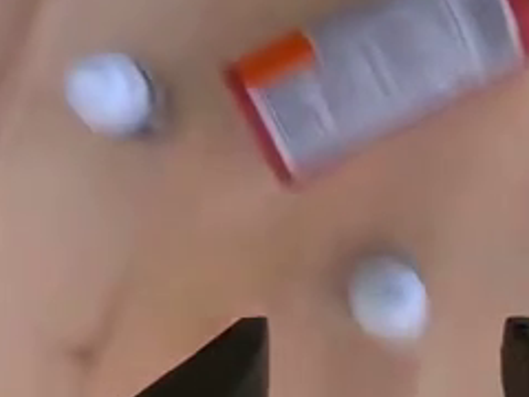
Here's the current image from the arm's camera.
Please compute the straight-line distance between the small white-capped bottle at (x=386, y=298) and the orange-labelled bottle at (x=393, y=45).
About 71 mm.
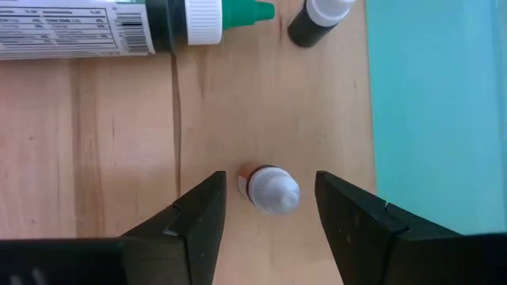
Please compute the straight-line distance between the green tray at (x=440, y=111) and the small white-capped dropper bottle at (x=268, y=188).
About 126 mm.
